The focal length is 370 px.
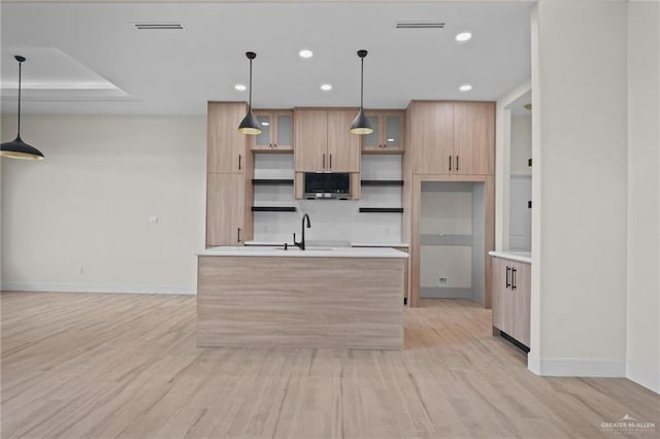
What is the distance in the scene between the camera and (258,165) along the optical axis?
599cm

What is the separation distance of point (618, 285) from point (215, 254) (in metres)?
3.22

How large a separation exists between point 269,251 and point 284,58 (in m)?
2.06

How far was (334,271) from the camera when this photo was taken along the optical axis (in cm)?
335

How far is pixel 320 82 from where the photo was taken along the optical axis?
15.1 feet

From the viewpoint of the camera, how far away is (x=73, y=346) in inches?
132

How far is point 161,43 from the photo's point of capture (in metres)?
3.66

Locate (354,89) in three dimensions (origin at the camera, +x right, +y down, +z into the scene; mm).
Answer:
(311, -1674, 4801)

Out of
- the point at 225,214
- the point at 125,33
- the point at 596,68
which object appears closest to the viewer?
the point at 596,68

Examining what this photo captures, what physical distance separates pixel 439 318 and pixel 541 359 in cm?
178

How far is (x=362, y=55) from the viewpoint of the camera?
3.79 m

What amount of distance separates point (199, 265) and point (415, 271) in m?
3.04

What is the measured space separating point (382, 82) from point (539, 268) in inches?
113

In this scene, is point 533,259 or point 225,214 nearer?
point 533,259

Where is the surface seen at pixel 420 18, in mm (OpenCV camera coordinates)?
(760, -1699, 3152)

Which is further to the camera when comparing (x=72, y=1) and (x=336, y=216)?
(x=336, y=216)

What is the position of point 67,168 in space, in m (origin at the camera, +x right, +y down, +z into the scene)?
(-4.32, -0.84, 6.16)

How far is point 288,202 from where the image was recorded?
5980mm

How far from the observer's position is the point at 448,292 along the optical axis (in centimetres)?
587

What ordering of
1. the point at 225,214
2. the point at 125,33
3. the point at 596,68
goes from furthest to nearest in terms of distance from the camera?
the point at 225,214
the point at 125,33
the point at 596,68

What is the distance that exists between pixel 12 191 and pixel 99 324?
3760 millimetres

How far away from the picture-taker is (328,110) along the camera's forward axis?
553cm

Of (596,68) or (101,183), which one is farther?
(101,183)
